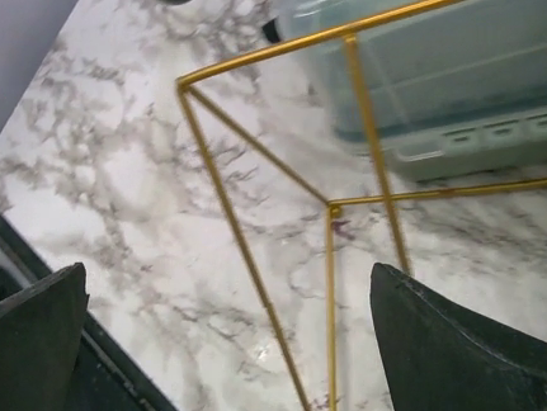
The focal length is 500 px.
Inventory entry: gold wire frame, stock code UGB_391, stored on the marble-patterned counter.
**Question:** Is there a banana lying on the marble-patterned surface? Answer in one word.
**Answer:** No

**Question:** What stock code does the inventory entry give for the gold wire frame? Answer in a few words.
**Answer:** UGB_391

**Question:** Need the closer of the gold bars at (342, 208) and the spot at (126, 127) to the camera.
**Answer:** The gold bars at (342, 208)

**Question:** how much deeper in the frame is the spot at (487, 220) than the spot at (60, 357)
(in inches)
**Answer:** About 9.1 inches

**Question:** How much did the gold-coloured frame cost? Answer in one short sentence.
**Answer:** I can't tell its price from the photo.

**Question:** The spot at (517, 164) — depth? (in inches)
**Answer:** About 13.5 inches

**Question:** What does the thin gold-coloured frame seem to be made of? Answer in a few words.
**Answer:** Metal, by the look of it.

